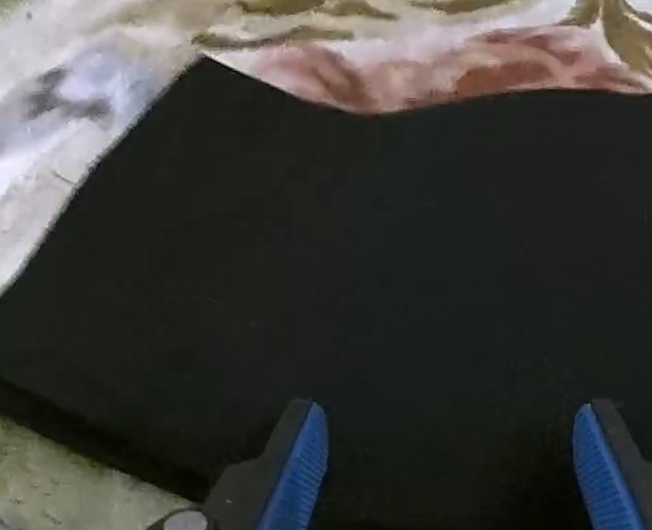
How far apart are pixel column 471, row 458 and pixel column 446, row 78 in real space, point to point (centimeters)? I'd say 20.3 centimeters.
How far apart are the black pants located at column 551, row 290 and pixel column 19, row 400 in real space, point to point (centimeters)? I'd say 13.8 centimeters.
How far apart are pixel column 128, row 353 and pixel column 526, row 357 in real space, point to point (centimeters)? I'd say 9.6 centimeters.
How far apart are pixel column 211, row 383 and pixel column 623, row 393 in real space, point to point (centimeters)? I'd say 9.7 centimeters.
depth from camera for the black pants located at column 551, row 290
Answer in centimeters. Its depth is about 14.9 centimeters.
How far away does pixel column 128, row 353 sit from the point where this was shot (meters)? Its depth is about 0.136 meters.
